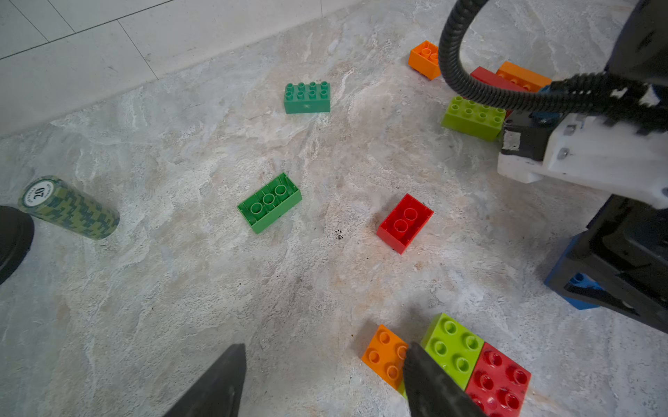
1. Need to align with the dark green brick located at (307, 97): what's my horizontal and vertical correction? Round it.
2 centimetres left, then 8 centimetres up
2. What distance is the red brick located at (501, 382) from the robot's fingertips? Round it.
14 centimetres
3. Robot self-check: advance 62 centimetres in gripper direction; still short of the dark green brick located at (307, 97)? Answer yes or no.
no
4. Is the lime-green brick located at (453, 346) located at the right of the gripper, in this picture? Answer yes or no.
yes
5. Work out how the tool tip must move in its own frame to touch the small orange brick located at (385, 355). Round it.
5 centimetres right, then 8 centimetres down, then 6 centimetres forward
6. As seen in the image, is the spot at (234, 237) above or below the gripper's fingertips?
above
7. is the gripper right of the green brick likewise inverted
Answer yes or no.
yes
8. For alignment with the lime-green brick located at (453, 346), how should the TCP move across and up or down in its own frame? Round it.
9 centimetres right, then 6 centimetres down
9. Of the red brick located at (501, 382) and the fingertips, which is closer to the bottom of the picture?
the red brick located at (501, 382)
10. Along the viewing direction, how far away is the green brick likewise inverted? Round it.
26 centimetres
